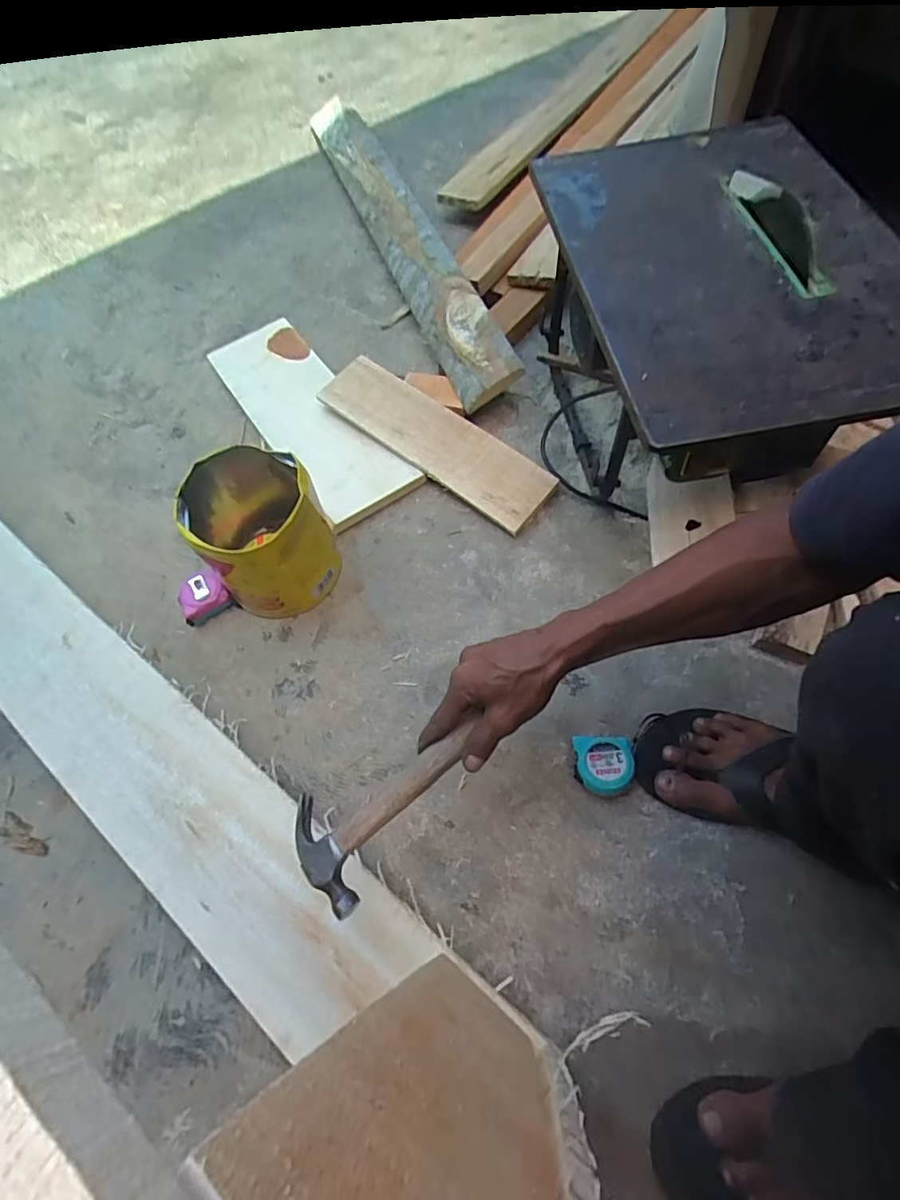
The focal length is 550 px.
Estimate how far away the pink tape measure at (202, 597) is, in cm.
71.7
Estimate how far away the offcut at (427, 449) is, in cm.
78.4
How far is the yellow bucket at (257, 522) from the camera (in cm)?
67.7
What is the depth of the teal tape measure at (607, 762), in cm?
57.8
